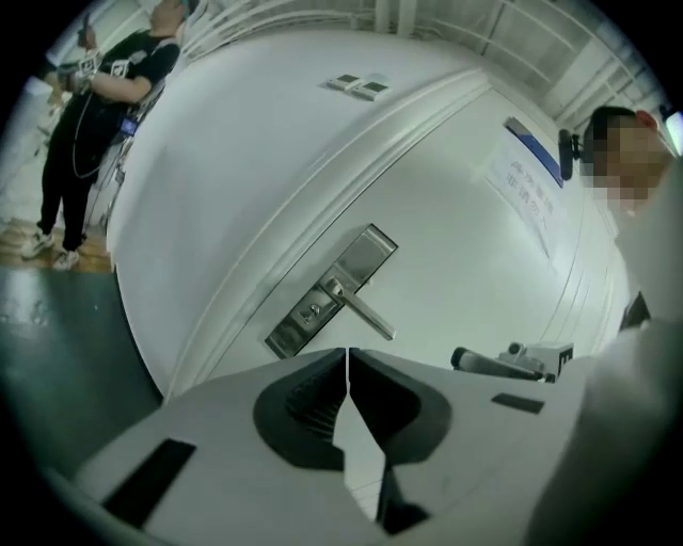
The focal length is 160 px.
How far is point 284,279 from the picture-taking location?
32.0 cm

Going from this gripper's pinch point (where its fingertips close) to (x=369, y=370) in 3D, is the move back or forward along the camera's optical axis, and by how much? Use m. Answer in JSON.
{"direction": "back", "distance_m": 0.030}

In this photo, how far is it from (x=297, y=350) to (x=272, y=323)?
0.251 feet

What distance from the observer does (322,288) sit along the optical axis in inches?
11.89

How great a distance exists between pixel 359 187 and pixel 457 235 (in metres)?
0.226

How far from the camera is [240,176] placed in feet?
1.114

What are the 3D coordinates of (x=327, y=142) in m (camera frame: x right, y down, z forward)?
(-0.040, -0.315, 0.329)

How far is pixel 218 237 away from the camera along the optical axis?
34.5 cm

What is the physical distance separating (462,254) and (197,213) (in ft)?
2.124

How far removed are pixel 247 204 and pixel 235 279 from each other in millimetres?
184

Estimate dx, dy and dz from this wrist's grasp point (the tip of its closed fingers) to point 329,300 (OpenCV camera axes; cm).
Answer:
(-3.5, 0.1, 18.9)

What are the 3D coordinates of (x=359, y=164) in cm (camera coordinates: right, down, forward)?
(3.3, -22.9, 30.7)

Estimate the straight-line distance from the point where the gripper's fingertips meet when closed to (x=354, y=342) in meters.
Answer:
0.206

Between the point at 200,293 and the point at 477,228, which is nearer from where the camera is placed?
the point at 477,228

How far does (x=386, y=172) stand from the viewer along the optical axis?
31.1 cm

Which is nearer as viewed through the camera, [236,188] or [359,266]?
[359,266]

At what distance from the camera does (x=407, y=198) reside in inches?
11.94

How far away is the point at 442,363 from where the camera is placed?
0.887ft

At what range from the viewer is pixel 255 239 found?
1.020 ft

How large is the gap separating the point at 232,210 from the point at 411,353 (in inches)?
20.64

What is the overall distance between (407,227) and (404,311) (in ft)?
0.539

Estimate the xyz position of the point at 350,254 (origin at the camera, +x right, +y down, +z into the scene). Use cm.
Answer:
(1.3, -3.2, 29.7)

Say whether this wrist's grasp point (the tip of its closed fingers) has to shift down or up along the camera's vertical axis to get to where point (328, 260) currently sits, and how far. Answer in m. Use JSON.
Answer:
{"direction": "up", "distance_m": 0.075}

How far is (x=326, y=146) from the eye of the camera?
0.327 metres
